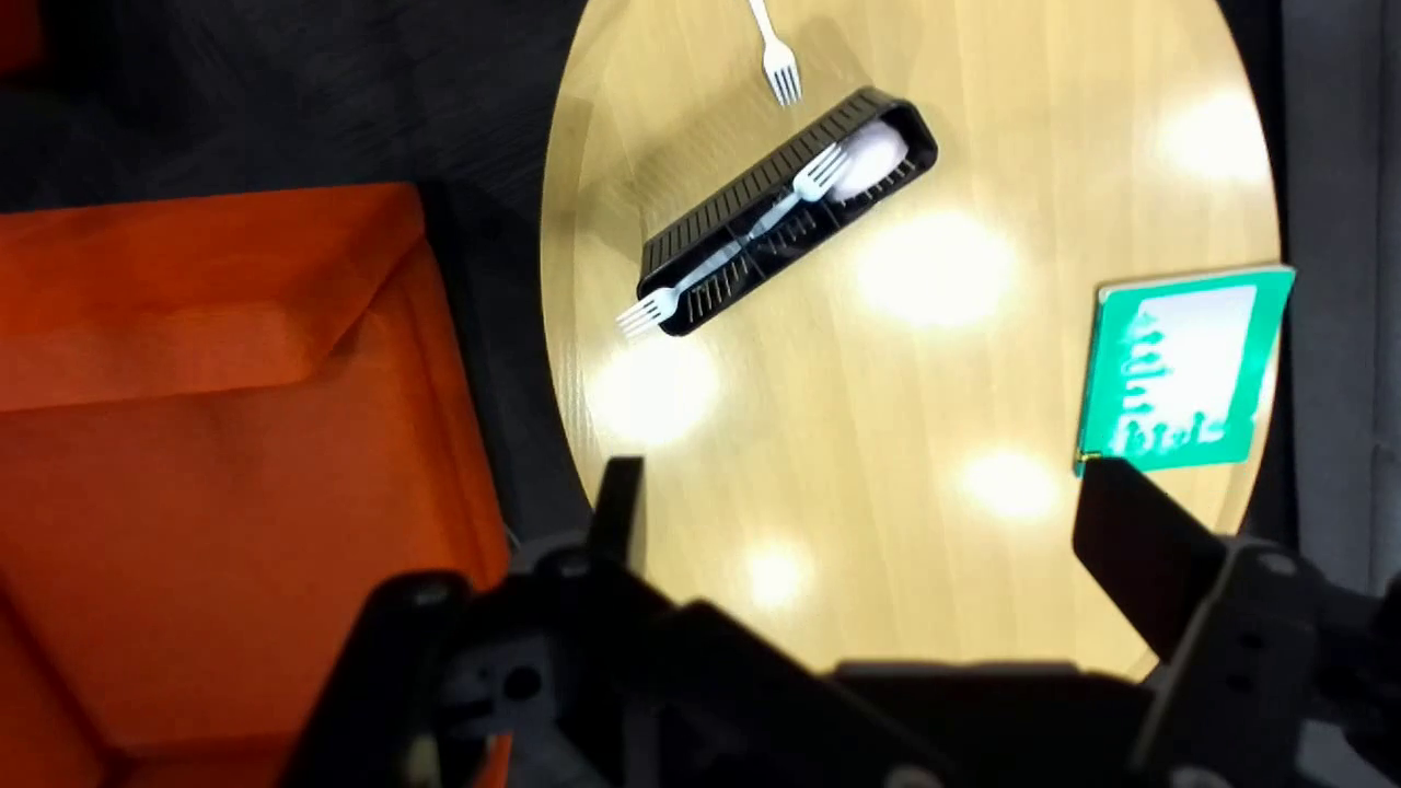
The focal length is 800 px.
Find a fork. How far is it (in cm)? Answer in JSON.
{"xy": [814, 178], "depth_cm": 63.6}
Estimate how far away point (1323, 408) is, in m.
1.329
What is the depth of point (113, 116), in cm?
114.3
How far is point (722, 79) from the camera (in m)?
0.681
